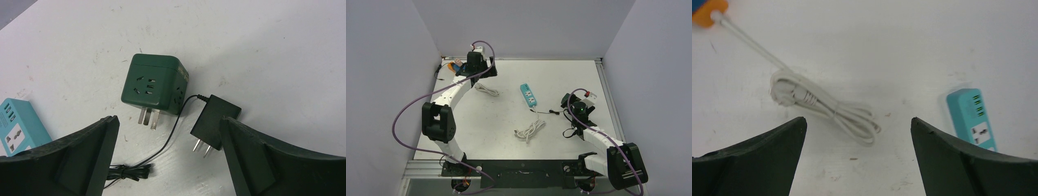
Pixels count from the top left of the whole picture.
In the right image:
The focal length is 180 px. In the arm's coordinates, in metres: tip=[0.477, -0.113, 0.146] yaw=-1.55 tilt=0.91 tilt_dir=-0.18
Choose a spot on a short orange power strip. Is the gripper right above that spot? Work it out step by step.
Short orange power strip: at (706, 10)
Going straight down, the gripper lands at: (840, 110)
Error right in the picture: about -0.171 m
Error up in the picture: about 0.130 m
Picture right, in the arm's axes = (cos(yaw), sin(yaw)) = (cos(-1.55), sin(-1.55)) = (0.021, -1.000)
Picture up, in the arm's axes = (-sin(yaw), cos(yaw)) = (1.000, 0.021)
Move = error right * picture right + error up * picture up = -0.171 * (0.021, -1.000) + 0.130 * (1.000, 0.021) = (0.126, 0.174) m
Target = tip + move = (0.477, -0.113) + (0.126, 0.174) = (0.603, 0.061) m
Length of the move = sqrt(0.126^2 + 0.174^2) = 0.215 m
Lined up (within 0.02 m)? 0.215 >= 0.02, so no
